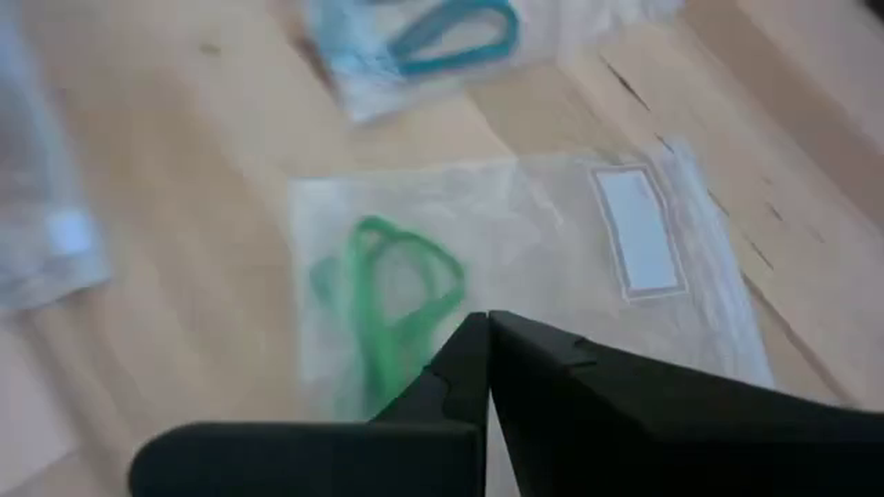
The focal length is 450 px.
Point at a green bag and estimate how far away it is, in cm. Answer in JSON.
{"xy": [510, 257], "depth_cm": 16.8}
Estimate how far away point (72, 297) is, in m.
0.153
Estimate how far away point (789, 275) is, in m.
0.173
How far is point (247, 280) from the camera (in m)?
0.159
